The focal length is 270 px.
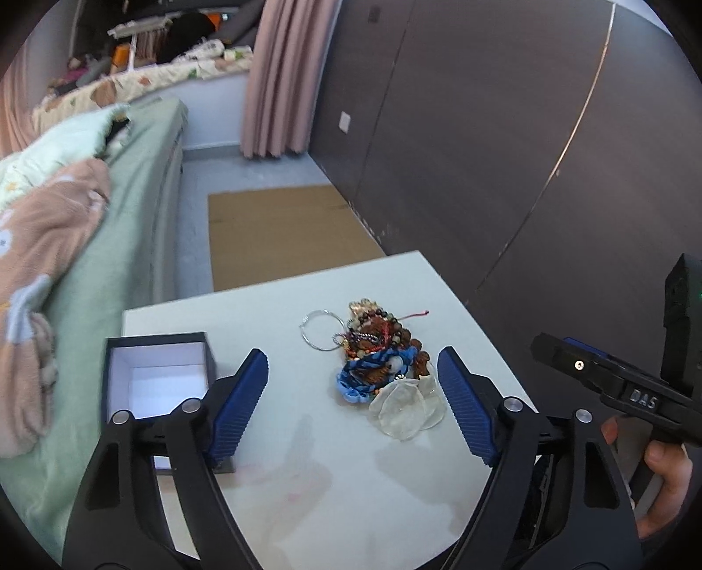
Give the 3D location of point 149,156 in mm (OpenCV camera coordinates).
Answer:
(-543, -337, 518)

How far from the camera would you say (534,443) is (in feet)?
0.17

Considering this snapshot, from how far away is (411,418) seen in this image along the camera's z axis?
24.0 cm

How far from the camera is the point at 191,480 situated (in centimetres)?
4.2

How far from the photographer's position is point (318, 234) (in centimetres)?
113.3

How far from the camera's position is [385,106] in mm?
934

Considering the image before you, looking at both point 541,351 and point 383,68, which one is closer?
point 541,351

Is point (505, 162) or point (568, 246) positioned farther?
point (505, 162)

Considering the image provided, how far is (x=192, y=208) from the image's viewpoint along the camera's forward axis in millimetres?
1080

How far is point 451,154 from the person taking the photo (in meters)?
0.73

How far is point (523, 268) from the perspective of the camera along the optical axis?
60.1cm

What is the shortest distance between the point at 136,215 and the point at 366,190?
3.193ft

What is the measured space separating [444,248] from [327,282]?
1.986 feet

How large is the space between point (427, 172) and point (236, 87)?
1233 millimetres

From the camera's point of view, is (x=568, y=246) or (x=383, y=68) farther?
(x=383, y=68)

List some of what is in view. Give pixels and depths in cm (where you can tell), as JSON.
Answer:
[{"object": "open black box", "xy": [158, 382], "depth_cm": 20.6}, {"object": "dark panelled wall", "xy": [505, 154], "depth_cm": 57.1}, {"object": "silver ring", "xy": [320, 336]}, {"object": "pink blanket", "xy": [40, 263]}, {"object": "white table", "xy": [307, 474], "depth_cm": 19.4}]

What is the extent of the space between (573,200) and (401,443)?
24.01 inches

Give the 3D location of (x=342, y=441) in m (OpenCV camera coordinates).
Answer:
(-0.009, 0.151, 0.223)
